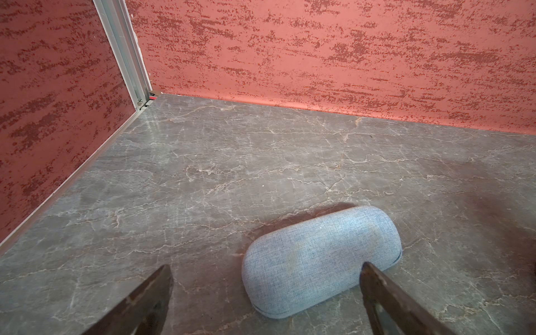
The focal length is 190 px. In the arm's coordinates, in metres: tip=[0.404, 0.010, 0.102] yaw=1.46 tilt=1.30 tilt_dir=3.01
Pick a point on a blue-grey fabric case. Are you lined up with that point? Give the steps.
Blue-grey fabric case: at (318, 261)
Spot straight below the gripper: (255, 321)
Error right in the picture ~ 0.054 m
Error up in the picture ~ 0.034 m
Picture right, in the arm's axes = (cos(yaw), sin(yaw)) = (cos(1.46), sin(1.46)) = (0.111, 0.994)
Picture up, in the arm's axes = (-sin(yaw), cos(yaw)) = (-0.994, 0.111)
Move = error right * picture right + error up * picture up = 0.054 * (0.111, 0.994) + 0.034 * (-0.994, 0.111) = (-0.028, 0.057) m
Target = tip + move = (0.404, 0.010) + (-0.028, 0.057) = (0.376, 0.067) m
Distance to move = sqrt((-0.028)**2 + 0.057**2) = 0.064 m
Lined up (within 0.02 m)? 0.064 >= 0.02, so no
